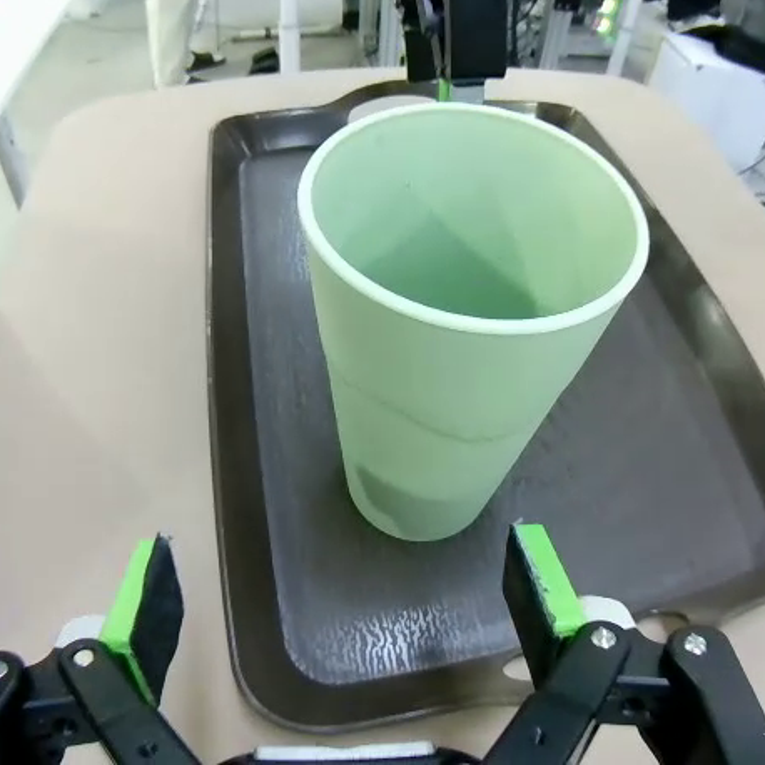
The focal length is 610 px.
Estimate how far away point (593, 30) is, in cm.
247.3
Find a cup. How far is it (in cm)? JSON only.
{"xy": [463, 329], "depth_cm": 12.1}
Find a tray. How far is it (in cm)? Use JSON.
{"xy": [663, 466], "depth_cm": 28.6}
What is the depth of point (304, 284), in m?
0.340
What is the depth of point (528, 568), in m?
0.118
